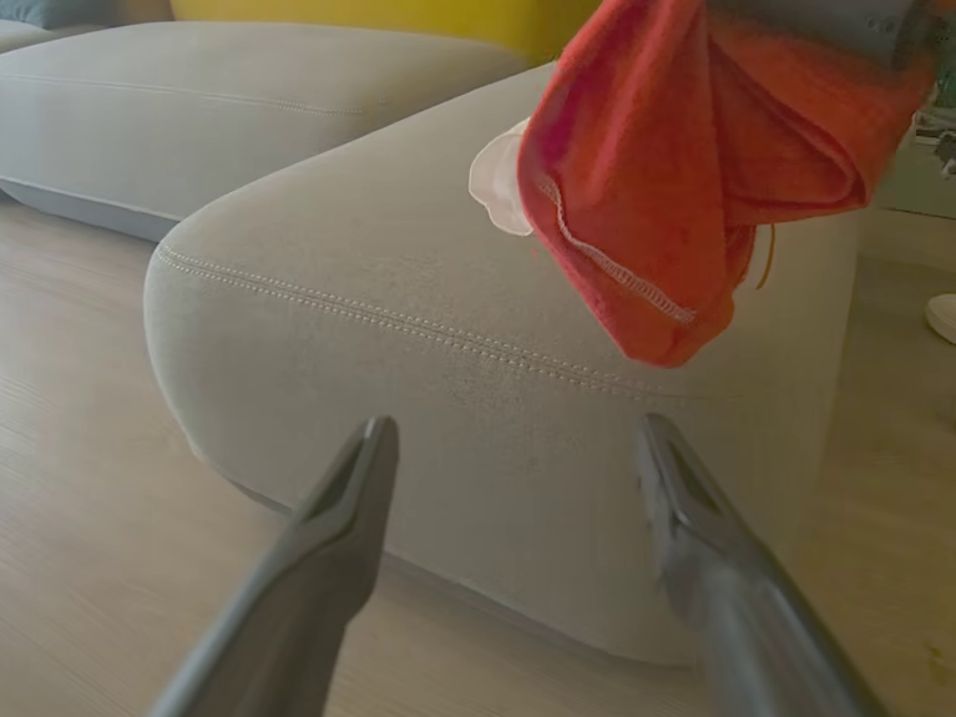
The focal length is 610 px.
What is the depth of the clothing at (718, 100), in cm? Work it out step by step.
True size: about 11.5 cm
Edges: (585, 26), (874, 187)
Size in pixels = sqrt((874 - 585)^2 + (187 - 26)^2) = 331 px
Depth = focal length * true size / size in pixels = 610 * 11.5 / 331 = 21.2 cm
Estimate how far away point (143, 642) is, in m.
0.569
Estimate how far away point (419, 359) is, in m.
0.409
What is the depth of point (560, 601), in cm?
44.8
